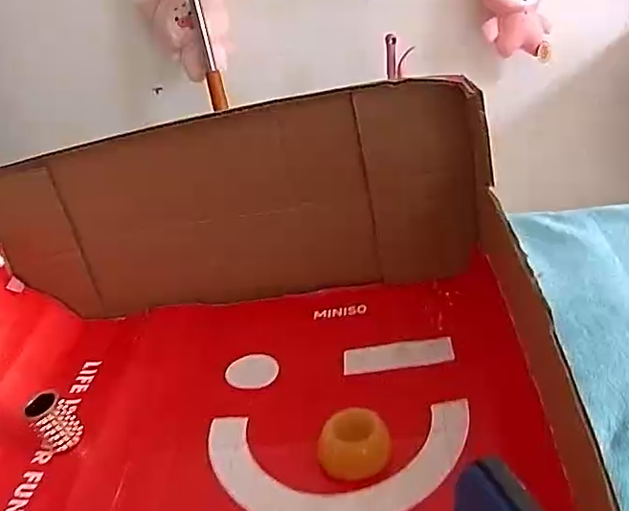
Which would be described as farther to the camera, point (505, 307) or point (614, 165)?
point (614, 165)

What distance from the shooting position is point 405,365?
0.33 m

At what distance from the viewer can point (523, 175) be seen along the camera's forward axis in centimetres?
148.1

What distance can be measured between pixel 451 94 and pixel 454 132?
2.5 cm

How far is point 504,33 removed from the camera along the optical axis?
1.24 meters

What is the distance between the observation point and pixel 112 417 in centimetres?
32.5

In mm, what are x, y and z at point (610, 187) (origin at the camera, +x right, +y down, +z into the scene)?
(833, -198, 1488)

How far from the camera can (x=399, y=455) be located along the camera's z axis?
27.4cm

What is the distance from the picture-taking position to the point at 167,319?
16.11 inches

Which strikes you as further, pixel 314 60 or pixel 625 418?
pixel 314 60

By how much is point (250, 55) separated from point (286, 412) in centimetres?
119.2

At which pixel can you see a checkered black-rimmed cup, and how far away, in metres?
(56, 420), 0.298 metres

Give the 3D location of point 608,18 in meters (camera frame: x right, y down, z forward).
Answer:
(0.765, -0.598, 1.273)

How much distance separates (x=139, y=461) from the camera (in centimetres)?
29.0

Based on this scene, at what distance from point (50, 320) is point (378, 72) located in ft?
3.72

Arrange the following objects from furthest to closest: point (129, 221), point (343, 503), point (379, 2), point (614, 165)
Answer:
point (614, 165)
point (379, 2)
point (129, 221)
point (343, 503)

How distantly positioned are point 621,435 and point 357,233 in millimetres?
210

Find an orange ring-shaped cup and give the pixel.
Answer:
(354, 443)

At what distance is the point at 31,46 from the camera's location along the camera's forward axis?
4.368 feet
